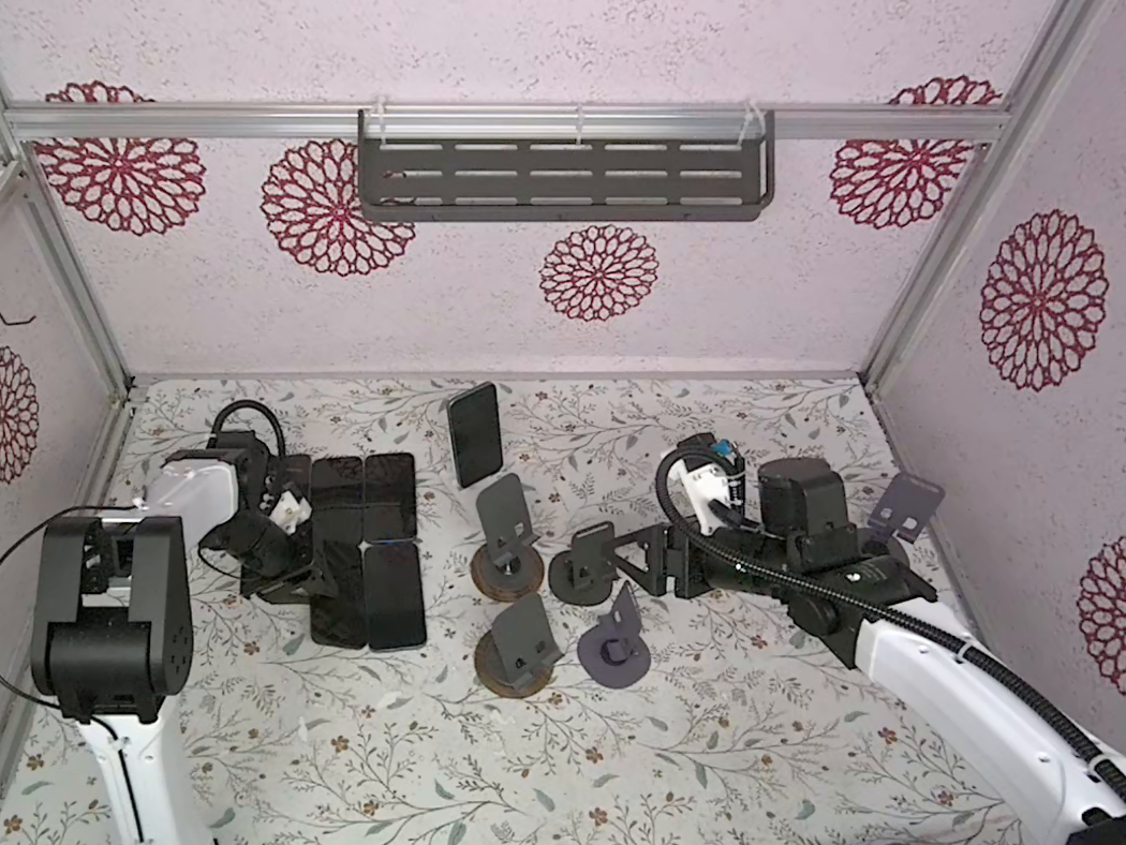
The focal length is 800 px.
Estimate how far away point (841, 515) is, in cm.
63.8
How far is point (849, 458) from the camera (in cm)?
114.2
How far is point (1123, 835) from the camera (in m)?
0.41
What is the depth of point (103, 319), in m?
1.18
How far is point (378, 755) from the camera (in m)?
0.87
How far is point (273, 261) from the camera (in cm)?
111.5
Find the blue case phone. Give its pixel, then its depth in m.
(388, 491), 1.101 m
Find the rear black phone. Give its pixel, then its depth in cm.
(474, 419), 100.5 cm
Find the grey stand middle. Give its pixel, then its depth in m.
(584, 575), 0.963 m
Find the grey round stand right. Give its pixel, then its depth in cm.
(902, 509), 98.2 cm
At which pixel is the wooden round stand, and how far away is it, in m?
(517, 655), 0.875 m
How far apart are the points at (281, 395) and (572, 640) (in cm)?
57.8
